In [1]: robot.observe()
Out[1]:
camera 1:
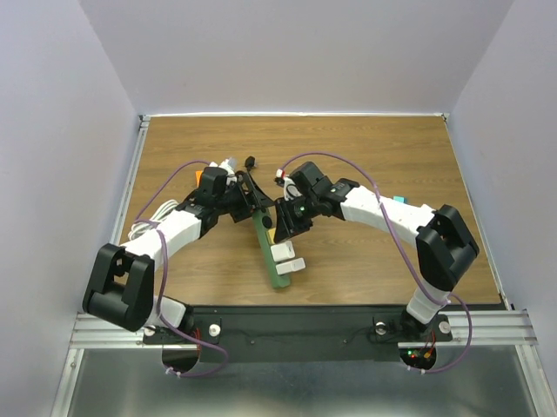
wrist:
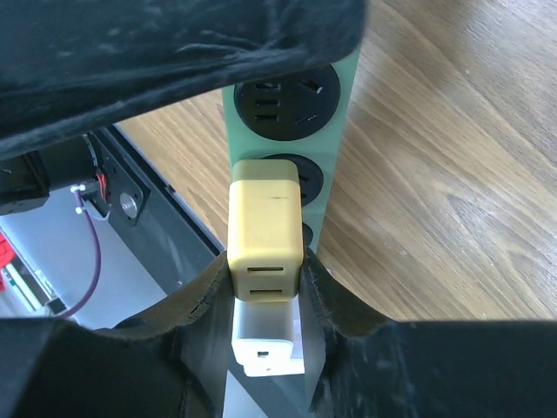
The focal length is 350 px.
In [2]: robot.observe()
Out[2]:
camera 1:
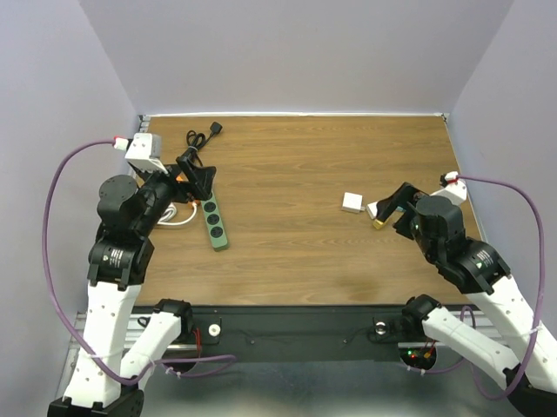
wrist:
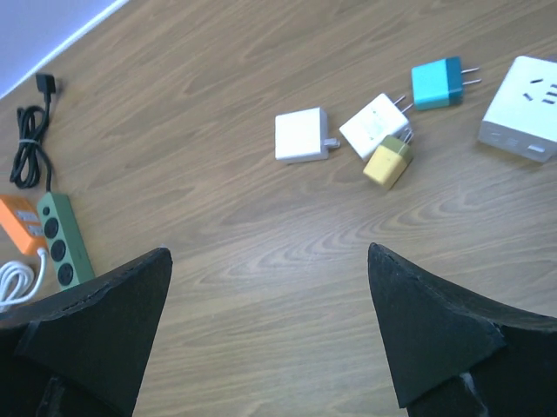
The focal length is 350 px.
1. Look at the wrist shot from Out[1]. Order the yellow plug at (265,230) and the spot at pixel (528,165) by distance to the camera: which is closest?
The yellow plug at (265,230)
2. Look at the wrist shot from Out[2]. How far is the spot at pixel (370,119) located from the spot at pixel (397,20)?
132 mm
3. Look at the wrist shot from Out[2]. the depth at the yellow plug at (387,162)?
331 mm
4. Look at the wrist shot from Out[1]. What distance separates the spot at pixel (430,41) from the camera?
165 mm
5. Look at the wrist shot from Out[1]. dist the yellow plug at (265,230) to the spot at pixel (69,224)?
516 mm
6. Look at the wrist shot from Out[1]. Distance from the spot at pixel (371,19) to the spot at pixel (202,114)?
150 mm
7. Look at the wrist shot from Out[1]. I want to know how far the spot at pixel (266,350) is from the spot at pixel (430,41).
164 mm
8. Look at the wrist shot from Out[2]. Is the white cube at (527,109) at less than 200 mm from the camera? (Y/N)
N
